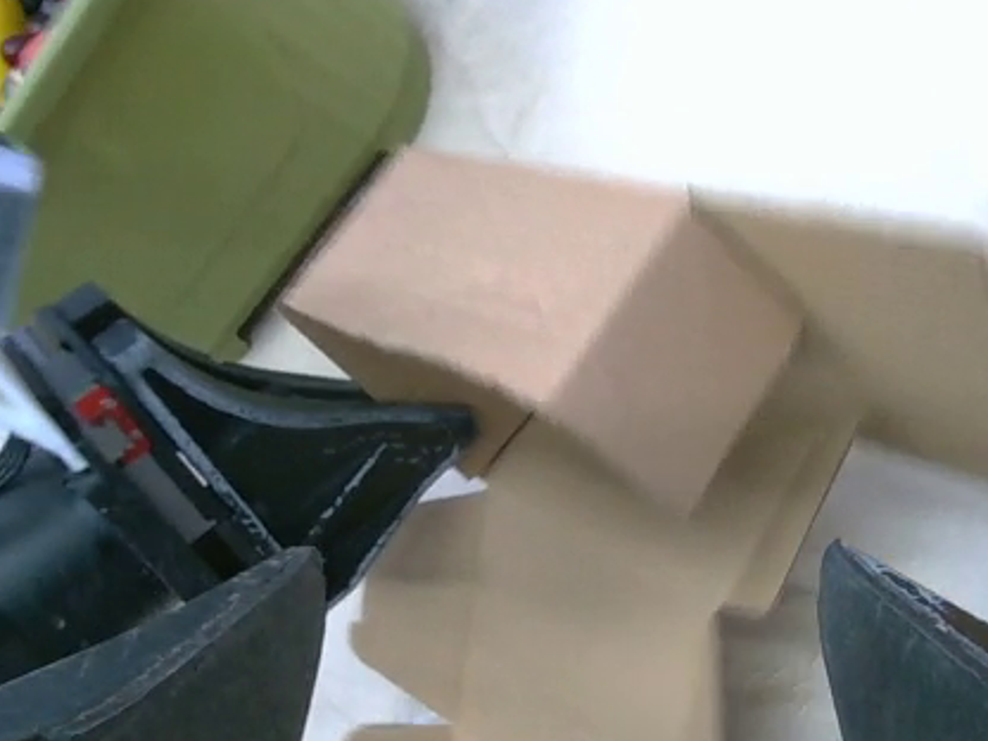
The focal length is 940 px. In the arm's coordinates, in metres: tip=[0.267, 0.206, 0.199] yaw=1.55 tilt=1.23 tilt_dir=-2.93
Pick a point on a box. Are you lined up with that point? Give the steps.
Box: pixel (542, 606)
Spot straight below the gripper: (888, 645)
Error right in the image ~ -0.102 m
Error up in the image ~ 0.016 m
Image right, in the arm's axes = (cos(yaw), sin(yaw)) = (cos(1.55), sin(1.55)) = (0.021, 1.000)
Image up, in the arm's axes = (-sin(yaw), cos(yaw)) = (-1.000, 0.021)
Move = error right * image right + error up * image up = -0.102 * (0.021, 1.000) + 0.016 * (-1.000, 0.021) = (-0.018, -0.102) m
New position = tip + move = (0.267, 0.206) + (-0.018, -0.102) = (0.249, 0.104) m
Distance to move = sqrt((-0.018)**2 + (-0.102)**2) = 0.104 m
Lined up (within 0.02 m)? 0.104 >= 0.02, so no
